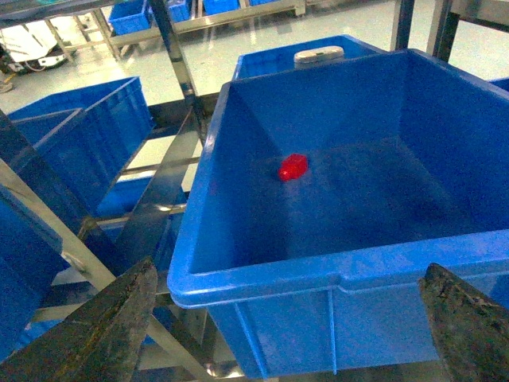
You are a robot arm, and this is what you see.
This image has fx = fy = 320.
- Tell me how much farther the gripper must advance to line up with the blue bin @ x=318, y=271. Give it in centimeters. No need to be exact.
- I'd say 7 centimeters.
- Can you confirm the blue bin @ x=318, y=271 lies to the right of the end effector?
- Yes
